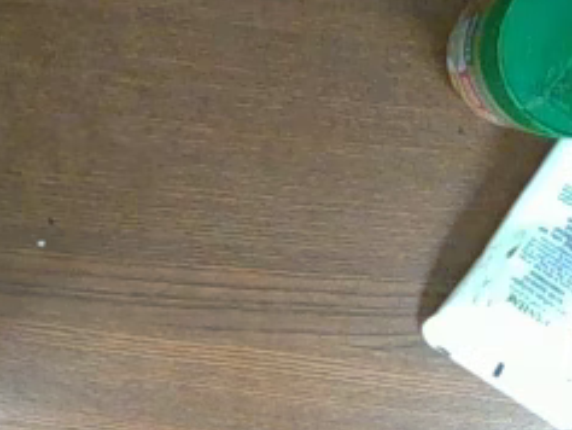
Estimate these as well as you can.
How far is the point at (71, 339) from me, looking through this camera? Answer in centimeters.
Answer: 37.9 cm
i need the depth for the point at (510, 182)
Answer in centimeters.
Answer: 37.0 cm
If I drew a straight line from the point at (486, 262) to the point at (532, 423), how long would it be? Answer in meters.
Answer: 0.089 m
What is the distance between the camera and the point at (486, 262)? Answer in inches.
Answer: 14.3 in
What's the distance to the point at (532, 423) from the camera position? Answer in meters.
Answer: 0.390 m
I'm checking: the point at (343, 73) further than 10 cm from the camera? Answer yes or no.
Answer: yes
